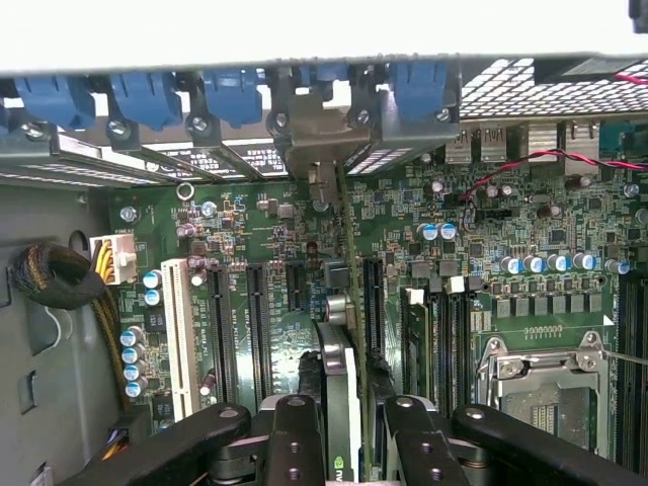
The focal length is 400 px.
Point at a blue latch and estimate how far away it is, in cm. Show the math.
Position in the image: (142, 96)
Edge pixels: (117, 105), (178, 96)
Size in pixels = √((178 − 117)² + (105 − 96)²) = 62 px
True size ≈ 1.3 cm
Distance from the camera = focal length × true size / size in pixels = 400 × 1.3 / 62 = 8.4 cm
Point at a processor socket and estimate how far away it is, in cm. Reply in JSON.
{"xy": [543, 375], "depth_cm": 21.9}
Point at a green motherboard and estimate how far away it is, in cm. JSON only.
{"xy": [253, 213], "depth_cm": 21.0}
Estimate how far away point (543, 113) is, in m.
0.174
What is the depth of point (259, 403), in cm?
21.8
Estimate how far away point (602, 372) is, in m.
0.223
